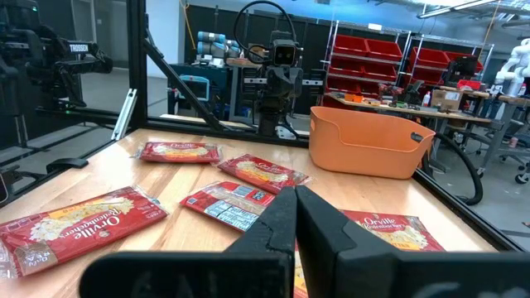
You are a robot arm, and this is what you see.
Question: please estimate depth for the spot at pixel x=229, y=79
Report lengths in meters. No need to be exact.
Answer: 2.77

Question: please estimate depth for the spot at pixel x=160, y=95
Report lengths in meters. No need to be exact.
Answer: 3.54

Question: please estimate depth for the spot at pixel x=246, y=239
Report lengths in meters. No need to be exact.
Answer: 0.06

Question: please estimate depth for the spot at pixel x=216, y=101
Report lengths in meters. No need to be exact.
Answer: 2.77

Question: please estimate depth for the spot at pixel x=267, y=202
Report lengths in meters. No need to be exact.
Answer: 0.41

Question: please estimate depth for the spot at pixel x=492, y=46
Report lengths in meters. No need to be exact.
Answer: 4.08

